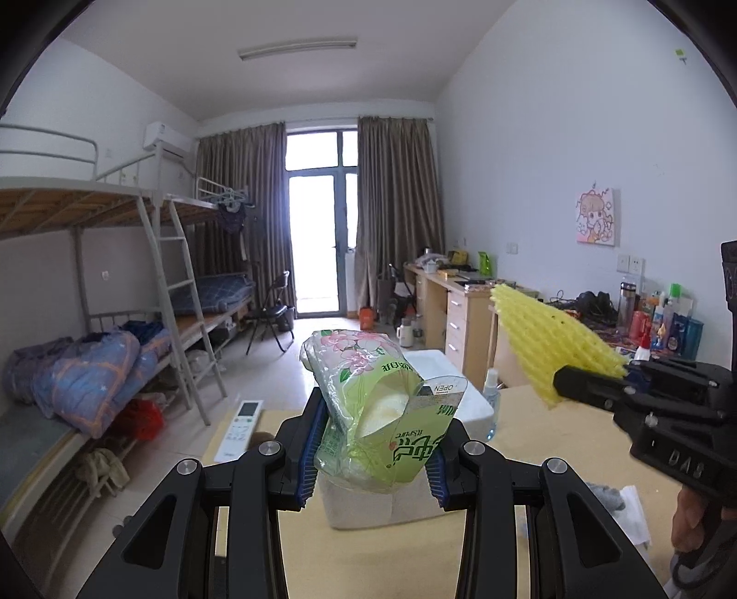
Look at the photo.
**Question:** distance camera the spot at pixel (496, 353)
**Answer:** about 127.0 centimeters

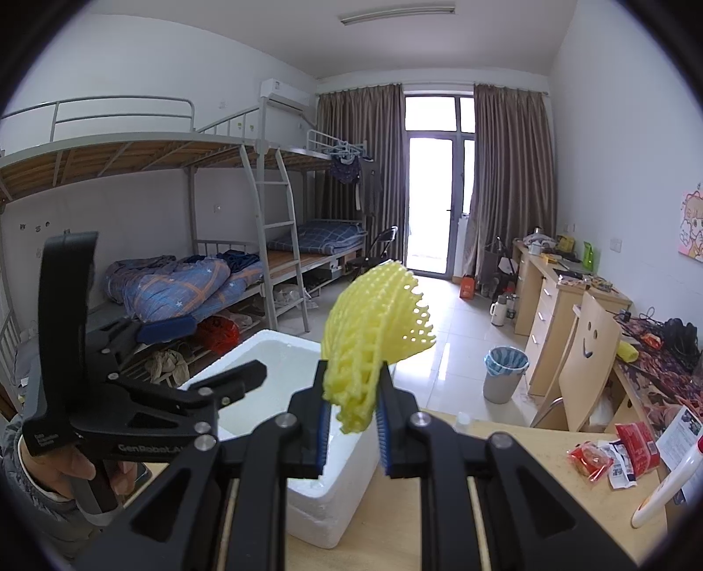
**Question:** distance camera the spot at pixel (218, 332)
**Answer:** about 167.9 centimeters

